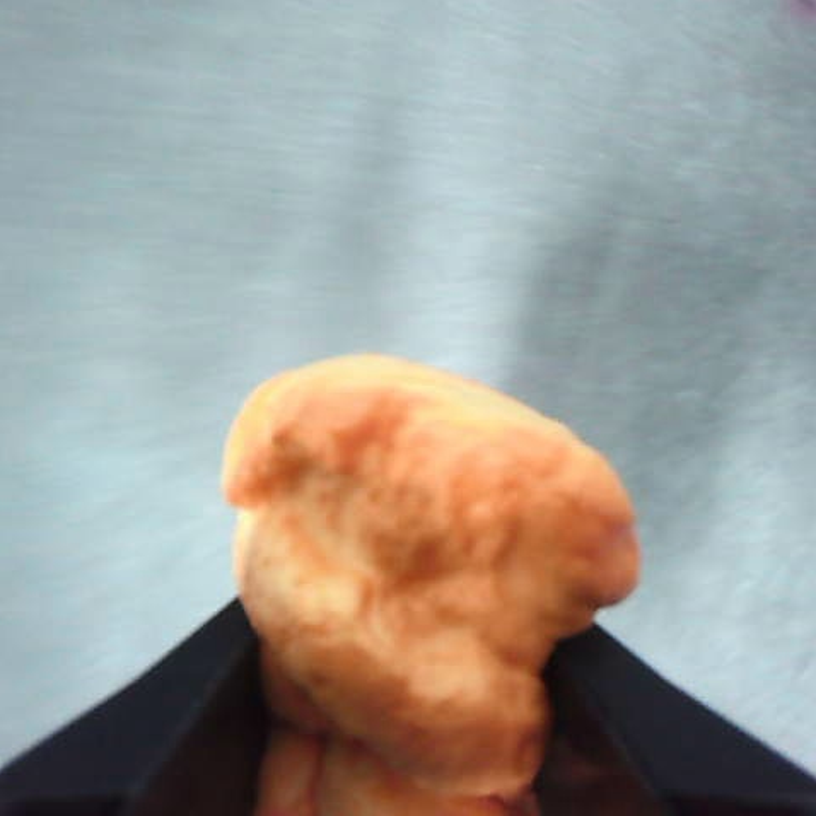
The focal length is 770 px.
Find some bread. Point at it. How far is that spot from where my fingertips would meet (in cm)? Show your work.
Where the fingertips would meet: at (400, 588), depth ~ 12.3 cm
Bread: at (424, 569), depth ~ 8.1 cm
Ahead = object depth - fingertip depth = 8.1 - 12.3 = -4.2 cm
Right of the fingertips ~ 0.2 cm
Down from the fingertips ~ -1.2 cm
Straight-line distance = sqrt(ahead**2 + right**2 + down**2) = sqrt((-4.2)**2 + 0.2**2 + (-1.2)**2) = 4.4 cm
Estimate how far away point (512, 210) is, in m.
0.21
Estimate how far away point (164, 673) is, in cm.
8.8
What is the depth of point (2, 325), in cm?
25.0
